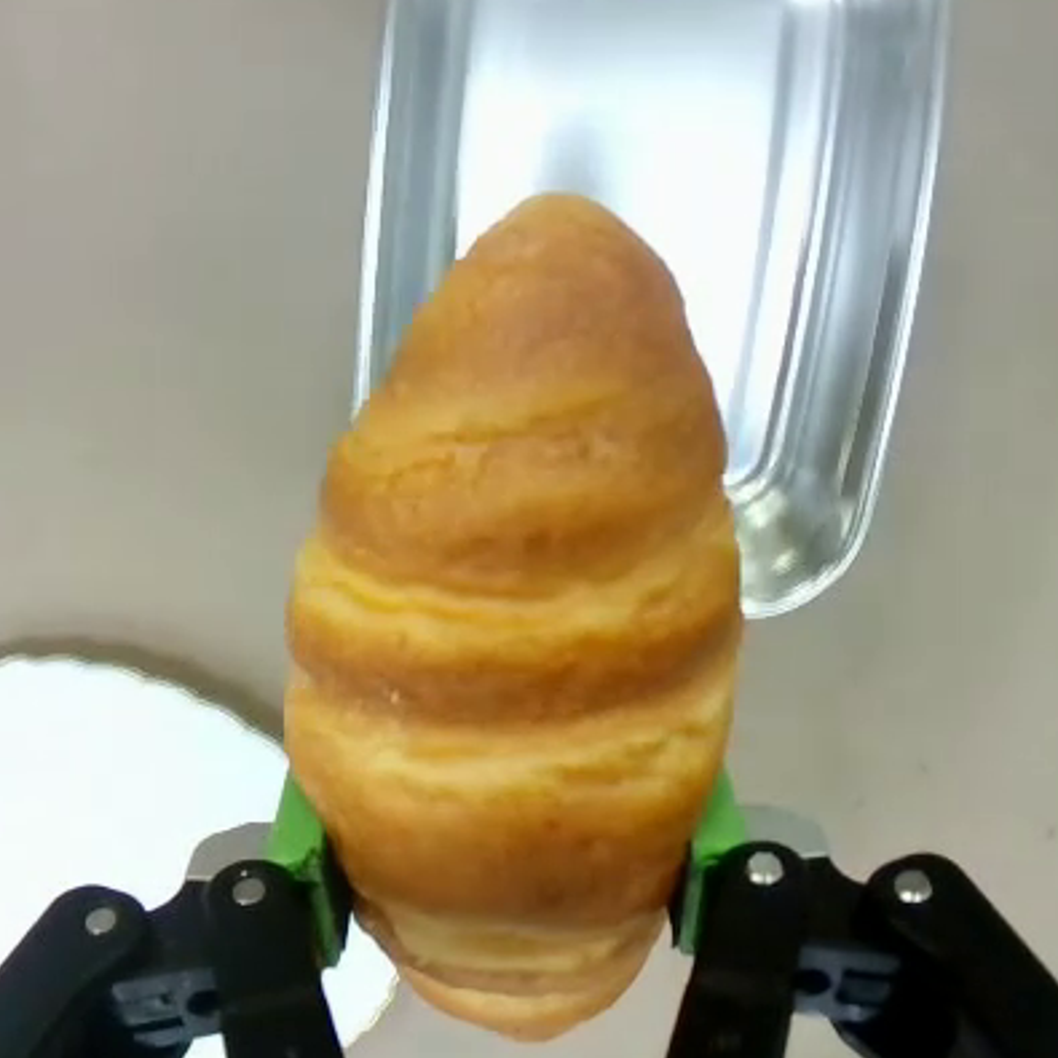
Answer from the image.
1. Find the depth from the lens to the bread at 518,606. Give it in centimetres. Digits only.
10.9
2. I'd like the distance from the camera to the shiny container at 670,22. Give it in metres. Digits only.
0.237
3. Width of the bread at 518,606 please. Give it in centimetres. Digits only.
5.7
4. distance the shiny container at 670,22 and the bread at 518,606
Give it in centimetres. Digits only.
19.7
